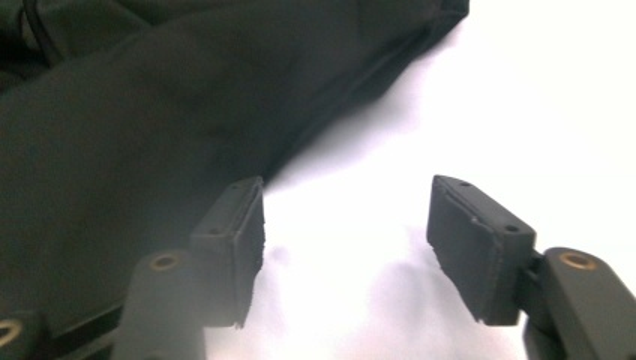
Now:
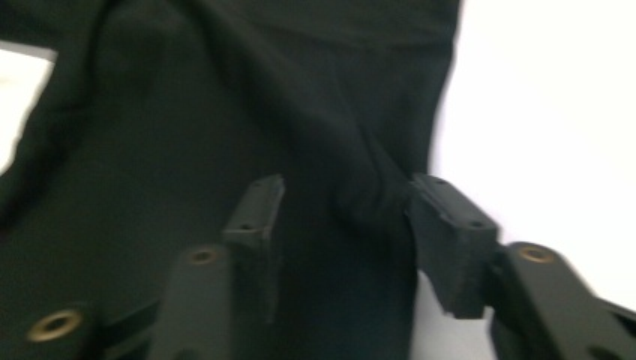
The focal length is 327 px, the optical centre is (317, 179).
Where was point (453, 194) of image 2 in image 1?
on the gripper
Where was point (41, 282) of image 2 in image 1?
out of view
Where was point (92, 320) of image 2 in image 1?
on the gripper
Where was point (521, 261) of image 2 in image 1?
on the gripper
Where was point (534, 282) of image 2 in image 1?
on the gripper
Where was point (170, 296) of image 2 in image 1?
on the gripper
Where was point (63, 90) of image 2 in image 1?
out of view
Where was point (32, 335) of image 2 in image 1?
on the gripper
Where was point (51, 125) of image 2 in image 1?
out of view
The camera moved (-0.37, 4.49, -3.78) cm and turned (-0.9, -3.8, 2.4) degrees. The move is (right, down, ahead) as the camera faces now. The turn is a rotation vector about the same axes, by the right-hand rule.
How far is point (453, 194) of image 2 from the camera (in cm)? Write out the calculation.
In image 1: it moves with the camera, so can't triangulate
Estimated depth ≈ 8.6 cm
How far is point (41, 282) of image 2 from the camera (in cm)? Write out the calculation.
In image 1: out of view, so can't triangulate
Estimated depth ≈ 11.0 cm
